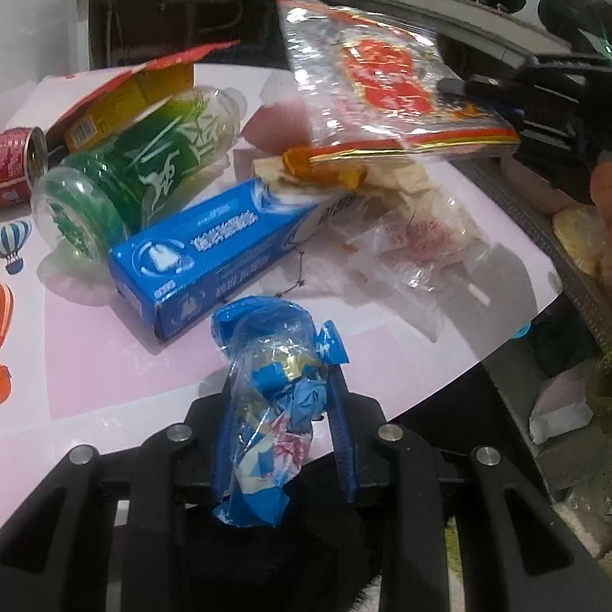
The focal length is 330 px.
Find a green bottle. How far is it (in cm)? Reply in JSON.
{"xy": [104, 193], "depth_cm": 14.1}
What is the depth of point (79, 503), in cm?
4.7
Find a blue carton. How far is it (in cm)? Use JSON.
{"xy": [181, 266], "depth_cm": 15.1}
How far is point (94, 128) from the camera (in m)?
0.222
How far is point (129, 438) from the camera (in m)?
0.126
